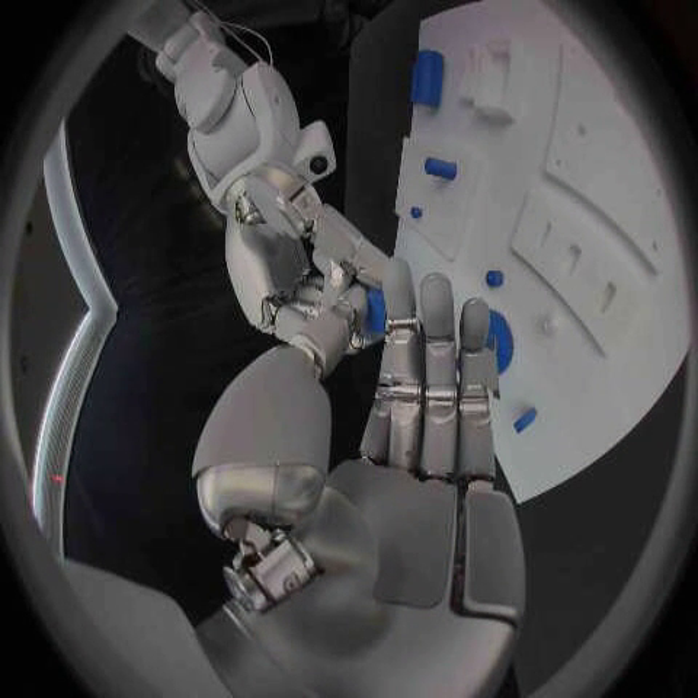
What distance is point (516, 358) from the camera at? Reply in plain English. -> The range from the camera to point (516, 358) is 6.4 in.
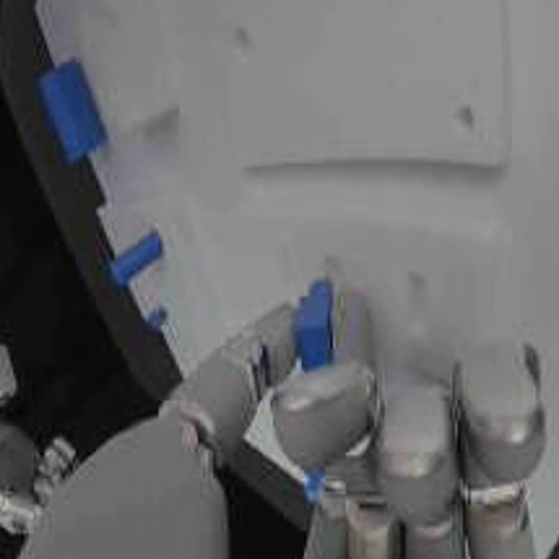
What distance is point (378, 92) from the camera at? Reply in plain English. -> The range from the camera to point (378, 92) is 4.1 in.
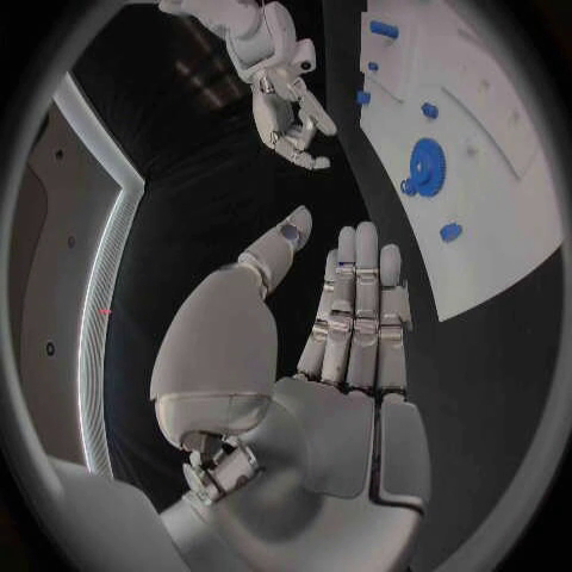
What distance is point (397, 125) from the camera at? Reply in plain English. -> The range from the camera to point (397, 125) is 7.0 in.
